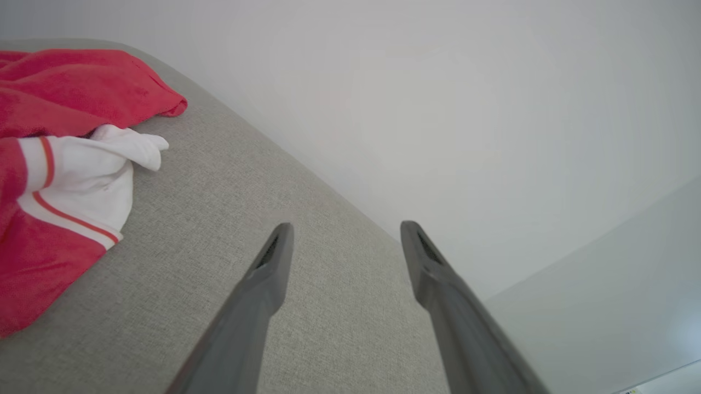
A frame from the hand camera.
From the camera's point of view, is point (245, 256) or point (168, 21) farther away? Point (168, 21)
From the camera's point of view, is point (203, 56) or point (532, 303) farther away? Point (532, 303)
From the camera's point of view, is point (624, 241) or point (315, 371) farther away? Point (624, 241)
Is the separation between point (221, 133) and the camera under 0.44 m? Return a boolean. True
